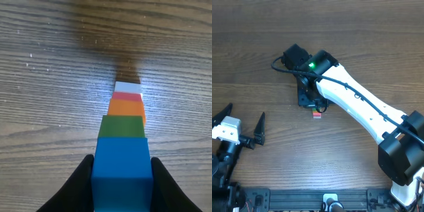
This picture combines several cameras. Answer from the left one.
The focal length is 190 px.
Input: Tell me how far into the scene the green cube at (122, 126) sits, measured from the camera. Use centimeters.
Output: Close to 11.1 centimeters.
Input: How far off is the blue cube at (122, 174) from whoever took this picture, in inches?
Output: The depth is 3.0 inches.
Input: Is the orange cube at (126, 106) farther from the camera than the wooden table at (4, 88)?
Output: nope
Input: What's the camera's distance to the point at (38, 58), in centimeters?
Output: About 19.4 centimeters from the camera.
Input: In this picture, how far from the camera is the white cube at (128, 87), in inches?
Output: Estimated at 7.4 inches.
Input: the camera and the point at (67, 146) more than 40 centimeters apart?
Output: nope
